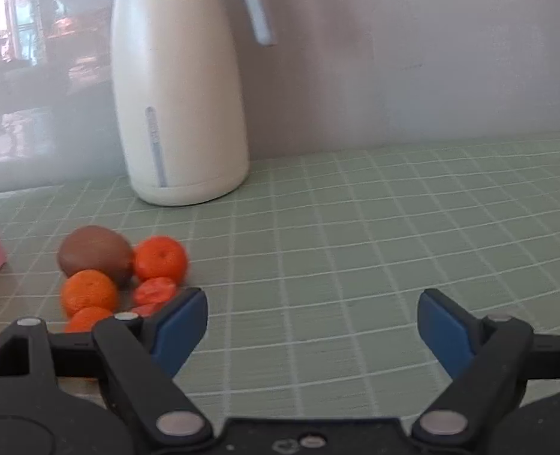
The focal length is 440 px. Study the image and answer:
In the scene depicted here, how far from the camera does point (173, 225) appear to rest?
1.295 feet

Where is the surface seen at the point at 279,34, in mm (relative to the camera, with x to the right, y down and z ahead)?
(-3, -219, 477)

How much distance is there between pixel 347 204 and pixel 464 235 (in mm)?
111

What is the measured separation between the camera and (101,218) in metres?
0.420

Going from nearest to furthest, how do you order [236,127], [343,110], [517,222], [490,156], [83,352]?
[83,352] < [517,222] < [236,127] < [490,156] < [343,110]

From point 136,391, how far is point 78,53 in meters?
0.524

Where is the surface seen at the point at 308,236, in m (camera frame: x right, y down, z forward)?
(0.023, 0.007, 0.357)

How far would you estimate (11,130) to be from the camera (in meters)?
0.516

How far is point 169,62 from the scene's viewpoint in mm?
367

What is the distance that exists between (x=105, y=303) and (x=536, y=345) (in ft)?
0.805

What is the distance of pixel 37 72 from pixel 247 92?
276 mm

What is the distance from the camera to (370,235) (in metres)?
0.348

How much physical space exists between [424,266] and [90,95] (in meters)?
0.435

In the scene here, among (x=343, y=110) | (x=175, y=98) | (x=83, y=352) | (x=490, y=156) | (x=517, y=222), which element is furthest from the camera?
(x=343, y=110)

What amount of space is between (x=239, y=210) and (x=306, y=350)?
0.190m

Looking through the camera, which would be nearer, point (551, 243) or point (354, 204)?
point (551, 243)

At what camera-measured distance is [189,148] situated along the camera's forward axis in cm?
40.0

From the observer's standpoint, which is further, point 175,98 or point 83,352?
point 175,98

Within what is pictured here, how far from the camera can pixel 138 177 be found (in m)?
0.424

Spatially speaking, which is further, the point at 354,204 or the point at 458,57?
the point at 458,57

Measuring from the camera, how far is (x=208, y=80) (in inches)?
15.15

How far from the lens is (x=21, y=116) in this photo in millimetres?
509

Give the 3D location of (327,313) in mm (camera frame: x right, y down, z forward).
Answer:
(29, 54, 274)
